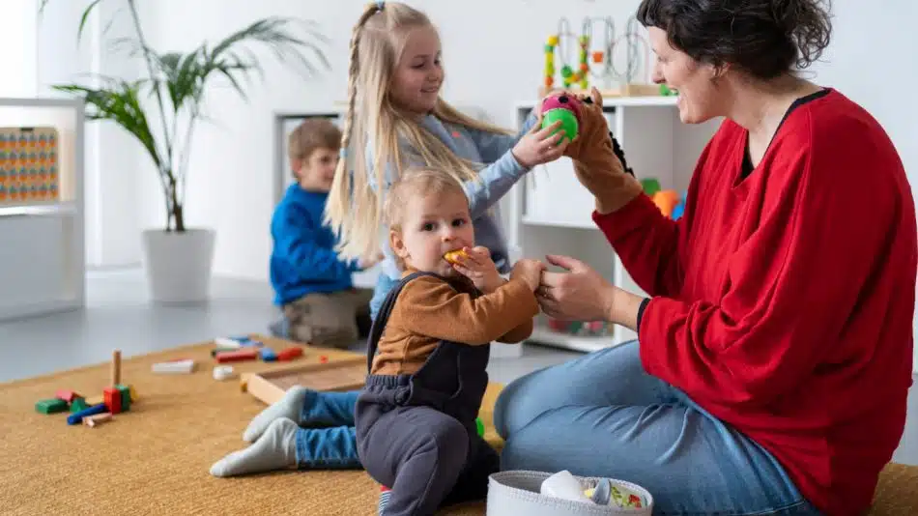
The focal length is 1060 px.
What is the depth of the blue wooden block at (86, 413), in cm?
240.6
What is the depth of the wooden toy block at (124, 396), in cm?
250.2
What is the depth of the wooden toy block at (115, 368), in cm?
262.8
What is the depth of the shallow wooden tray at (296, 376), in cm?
267.8
